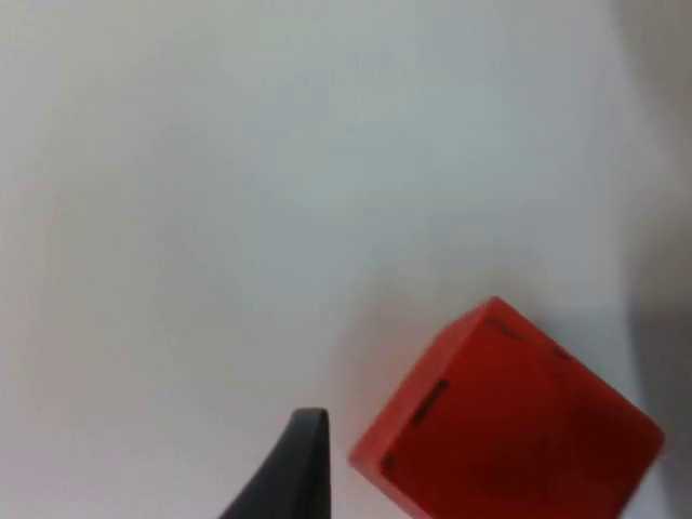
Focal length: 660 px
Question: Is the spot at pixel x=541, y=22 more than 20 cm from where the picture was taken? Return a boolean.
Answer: True

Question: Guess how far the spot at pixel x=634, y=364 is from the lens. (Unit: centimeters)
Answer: 20.8 cm

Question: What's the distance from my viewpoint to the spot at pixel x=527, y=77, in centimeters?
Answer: 23.0 cm

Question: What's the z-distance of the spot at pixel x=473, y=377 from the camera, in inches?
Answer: 5.9 in

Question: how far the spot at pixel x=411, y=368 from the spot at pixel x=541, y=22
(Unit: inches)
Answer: 5.2 in

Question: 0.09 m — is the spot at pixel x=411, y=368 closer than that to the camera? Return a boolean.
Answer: False

